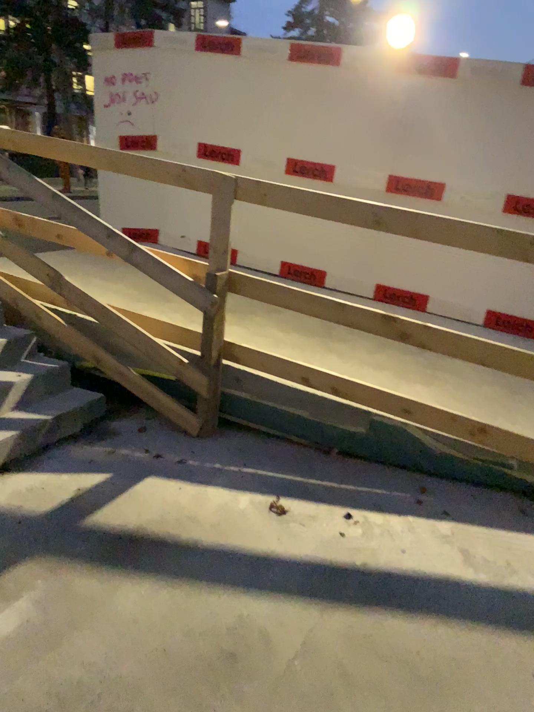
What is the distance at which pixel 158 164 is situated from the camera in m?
3.34

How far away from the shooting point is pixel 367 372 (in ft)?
12.2

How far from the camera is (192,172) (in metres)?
3.27

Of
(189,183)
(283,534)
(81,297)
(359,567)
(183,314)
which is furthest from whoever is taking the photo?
(183,314)

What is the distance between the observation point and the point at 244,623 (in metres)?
2.08

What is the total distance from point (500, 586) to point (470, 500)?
2.13 ft

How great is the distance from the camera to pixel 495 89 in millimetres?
4699

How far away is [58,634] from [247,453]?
1474mm

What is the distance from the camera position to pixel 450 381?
3725mm

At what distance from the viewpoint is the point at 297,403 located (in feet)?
11.1

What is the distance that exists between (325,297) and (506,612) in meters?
1.70

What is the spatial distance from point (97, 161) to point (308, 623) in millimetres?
2754

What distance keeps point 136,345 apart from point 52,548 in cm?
141

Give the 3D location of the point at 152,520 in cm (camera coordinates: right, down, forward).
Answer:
(-52, 79, 271)

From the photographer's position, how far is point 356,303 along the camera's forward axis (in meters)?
3.09

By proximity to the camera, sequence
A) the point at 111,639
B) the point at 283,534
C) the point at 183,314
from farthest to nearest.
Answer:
1. the point at 183,314
2. the point at 283,534
3. the point at 111,639

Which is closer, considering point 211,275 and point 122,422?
point 211,275

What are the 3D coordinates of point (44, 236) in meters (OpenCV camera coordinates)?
(-1.56, -0.79, 4.13)

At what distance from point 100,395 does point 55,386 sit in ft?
1.02

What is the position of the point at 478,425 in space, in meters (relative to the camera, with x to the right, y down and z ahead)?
(1.07, 0.39, 2.96)

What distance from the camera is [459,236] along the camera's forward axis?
2.77 meters

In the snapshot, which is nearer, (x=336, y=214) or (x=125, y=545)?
(x=125, y=545)

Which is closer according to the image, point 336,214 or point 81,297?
point 336,214
